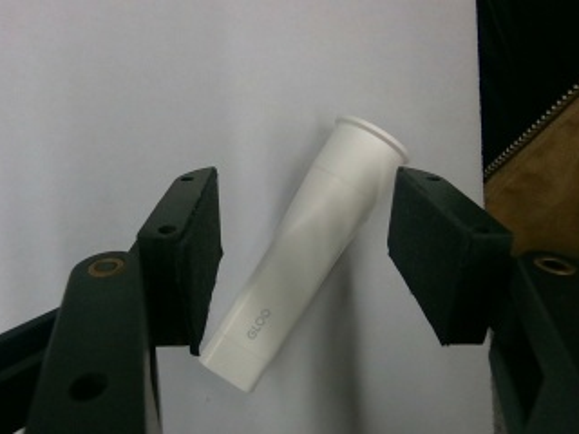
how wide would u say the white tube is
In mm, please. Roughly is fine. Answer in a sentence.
For the white tube, the width is 20 mm.
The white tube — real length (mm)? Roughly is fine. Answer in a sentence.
The true length of the white tube, not its pixel size, is 92 mm.
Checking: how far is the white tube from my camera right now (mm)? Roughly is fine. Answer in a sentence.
The depth of the white tube is 119 mm.
